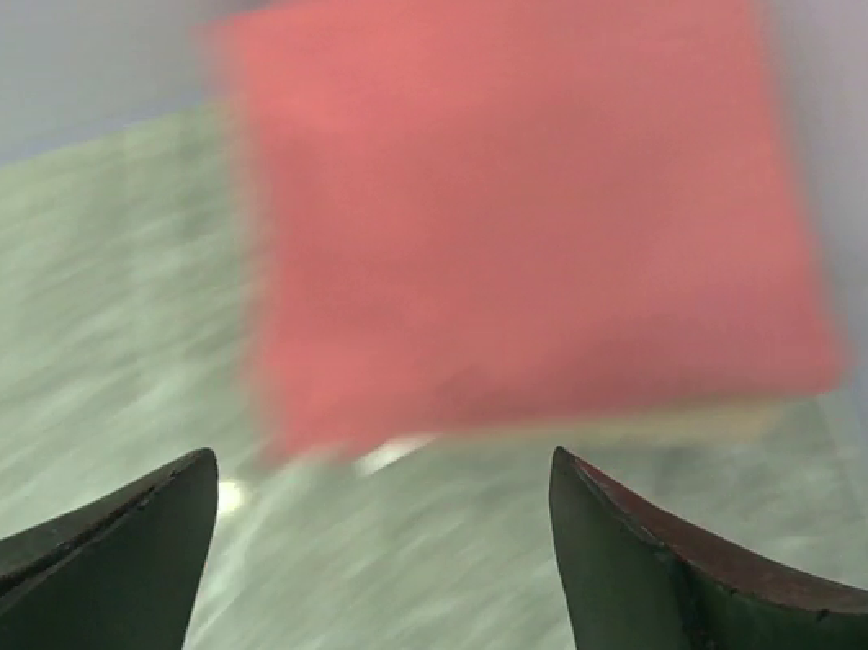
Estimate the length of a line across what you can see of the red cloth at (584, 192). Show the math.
Physical size: about 26.9 cm
Edges: (263, 233), (791, 167)
Size in pixels = sqrt((791 - 263)^2 + (233 - 167)^2) = 532 px
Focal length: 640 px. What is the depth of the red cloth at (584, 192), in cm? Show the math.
Distance = focal length * physical size / size in pixels = 640 * 26.9 / 532 = 32.4 cm
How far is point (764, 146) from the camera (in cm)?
31.5
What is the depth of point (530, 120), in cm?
30.9
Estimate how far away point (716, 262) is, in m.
0.308
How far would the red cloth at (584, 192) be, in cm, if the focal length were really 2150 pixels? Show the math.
Distance = focal length * physical size / size in pixels = 2150 * 26.9 / 532 = 108.7 cm
